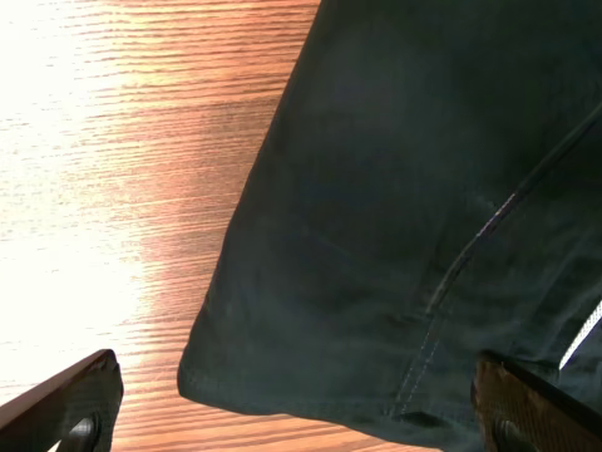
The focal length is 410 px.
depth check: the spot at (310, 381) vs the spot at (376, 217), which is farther spot at (310, 381)
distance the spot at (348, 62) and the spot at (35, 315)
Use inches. 8.3
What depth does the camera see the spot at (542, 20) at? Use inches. 7.7
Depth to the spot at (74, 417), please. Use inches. 3.0
